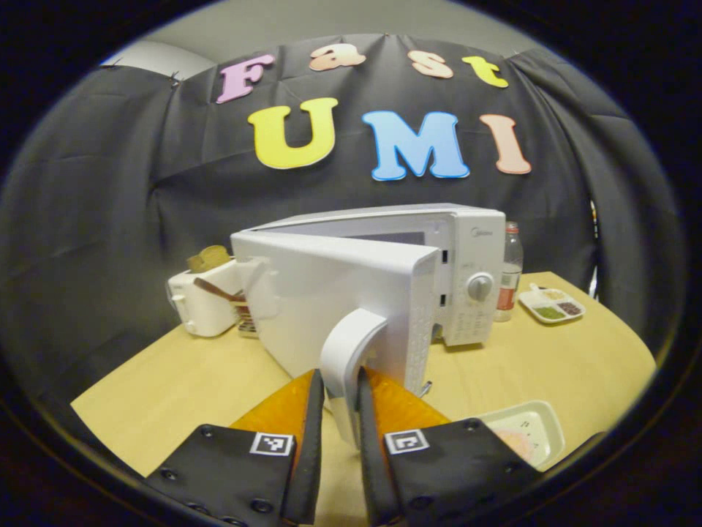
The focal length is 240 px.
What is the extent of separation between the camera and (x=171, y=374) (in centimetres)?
32.1

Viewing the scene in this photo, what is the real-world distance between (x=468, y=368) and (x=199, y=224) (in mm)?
978

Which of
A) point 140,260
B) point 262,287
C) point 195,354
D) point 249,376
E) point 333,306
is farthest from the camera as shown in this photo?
point 140,260

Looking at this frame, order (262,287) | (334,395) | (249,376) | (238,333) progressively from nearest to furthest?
(334,395) < (262,287) < (249,376) < (238,333)

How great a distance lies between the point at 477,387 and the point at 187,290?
610 millimetres

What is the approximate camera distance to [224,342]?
47.0cm

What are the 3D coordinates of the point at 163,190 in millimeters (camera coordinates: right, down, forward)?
(-797, -363, 715)

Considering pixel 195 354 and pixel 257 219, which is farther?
pixel 257 219

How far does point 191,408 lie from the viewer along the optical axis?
0.796ft

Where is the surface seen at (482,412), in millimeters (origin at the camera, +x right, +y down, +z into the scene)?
(184, 226, 216)

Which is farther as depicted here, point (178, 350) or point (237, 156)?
point (237, 156)

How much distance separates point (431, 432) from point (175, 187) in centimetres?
109.6

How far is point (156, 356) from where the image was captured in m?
0.37

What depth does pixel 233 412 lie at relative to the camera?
0.838 ft

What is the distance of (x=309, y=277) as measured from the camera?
17.8 centimetres

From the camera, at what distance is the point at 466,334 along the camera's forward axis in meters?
0.35

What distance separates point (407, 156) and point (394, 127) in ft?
0.46

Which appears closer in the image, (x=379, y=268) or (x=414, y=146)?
(x=379, y=268)

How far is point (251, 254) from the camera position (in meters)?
0.28

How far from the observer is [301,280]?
0.623ft

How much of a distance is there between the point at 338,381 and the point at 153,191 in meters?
1.10

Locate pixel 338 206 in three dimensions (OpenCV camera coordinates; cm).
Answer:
(-4.0, -22.5, 79.2)

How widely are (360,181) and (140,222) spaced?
0.90 meters
